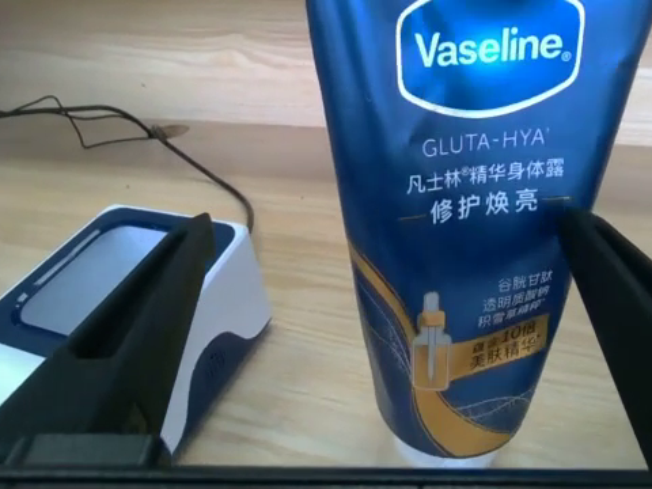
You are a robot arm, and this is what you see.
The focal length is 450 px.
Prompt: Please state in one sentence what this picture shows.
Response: The picture shows a blue Vaseline tube standing on a light wooden surface beside a white and dark blue device, with dark gripper fingers in the foreground.

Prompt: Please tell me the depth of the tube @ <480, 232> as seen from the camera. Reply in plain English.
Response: It's 102 mm away.

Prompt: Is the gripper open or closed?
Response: The gripper is open.

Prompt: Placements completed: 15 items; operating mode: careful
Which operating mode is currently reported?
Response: The reported operating mode is careful.

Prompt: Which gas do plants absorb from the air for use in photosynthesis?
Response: Plants absorb carbon dioxide for use in photosynthesis.

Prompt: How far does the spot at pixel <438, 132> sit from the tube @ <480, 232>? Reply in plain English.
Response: Roughly 28 mm.

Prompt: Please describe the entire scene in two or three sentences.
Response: A dark blue tube with white and gold printing stands upright on its cap on a light wooden surface. To its left is a white and dark blue device with a pale panel on top, and a thin black cable runs behind it. Two black gripper fingers extend into the view from the left and right sides.

